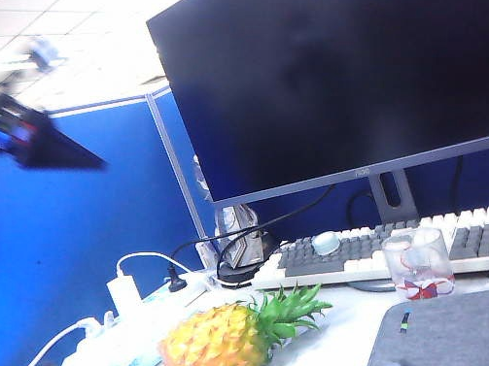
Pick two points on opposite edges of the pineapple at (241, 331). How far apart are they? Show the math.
Actual size: about 8.5 cm
Opposite edges: (223, 306), (264, 363)
Size in the image = sqrt((264 - 223)^2 + (363 - 306)^2) = 70 px
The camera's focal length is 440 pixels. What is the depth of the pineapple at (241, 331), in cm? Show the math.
Depth = focal length * actual size / size in the image = 440 * 8.5 / 70 = 53.4 cm
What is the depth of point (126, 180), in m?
1.003
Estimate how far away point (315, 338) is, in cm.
60.5
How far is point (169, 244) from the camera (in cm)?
106.7
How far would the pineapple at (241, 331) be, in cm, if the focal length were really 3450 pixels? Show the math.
Depth = focal length * actual size / size in the image = 3450 * 8.5 / 70 = 418.9 cm
